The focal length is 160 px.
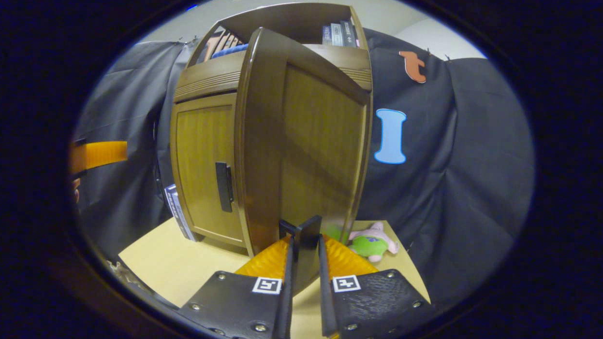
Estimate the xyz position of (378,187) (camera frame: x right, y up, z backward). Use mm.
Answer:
(417, -110, -757)

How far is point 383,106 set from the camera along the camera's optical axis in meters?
0.644

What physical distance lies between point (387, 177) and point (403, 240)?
61.7cm

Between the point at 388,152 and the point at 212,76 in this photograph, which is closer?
the point at 212,76

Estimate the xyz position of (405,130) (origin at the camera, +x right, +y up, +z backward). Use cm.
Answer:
(53.2, 23.1, -63.9)

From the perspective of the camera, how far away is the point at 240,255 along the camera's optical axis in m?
0.511

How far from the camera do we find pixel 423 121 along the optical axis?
0.593 m

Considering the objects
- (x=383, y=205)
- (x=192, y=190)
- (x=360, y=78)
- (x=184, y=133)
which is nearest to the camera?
(x=360, y=78)

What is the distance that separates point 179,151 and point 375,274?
0.516m

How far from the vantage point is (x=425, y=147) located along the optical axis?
625 millimetres

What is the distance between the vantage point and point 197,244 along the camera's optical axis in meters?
0.506

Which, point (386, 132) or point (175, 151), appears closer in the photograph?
point (175, 151)

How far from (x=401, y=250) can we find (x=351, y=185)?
52.1 cm

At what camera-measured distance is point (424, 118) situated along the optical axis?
587 millimetres

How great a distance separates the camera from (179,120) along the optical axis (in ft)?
1.056

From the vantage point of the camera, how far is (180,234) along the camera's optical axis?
525 mm

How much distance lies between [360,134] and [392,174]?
54.0 cm

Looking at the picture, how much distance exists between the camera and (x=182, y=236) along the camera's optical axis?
0.512 meters

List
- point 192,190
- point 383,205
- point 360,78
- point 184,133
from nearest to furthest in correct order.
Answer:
point 360,78, point 184,133, point 192,190, point 383,205

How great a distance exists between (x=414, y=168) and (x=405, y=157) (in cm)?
9.3

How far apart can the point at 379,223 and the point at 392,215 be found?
21.2 centimetres

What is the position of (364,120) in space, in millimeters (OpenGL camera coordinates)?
(142, 128, -311)

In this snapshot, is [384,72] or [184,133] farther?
[384,72]
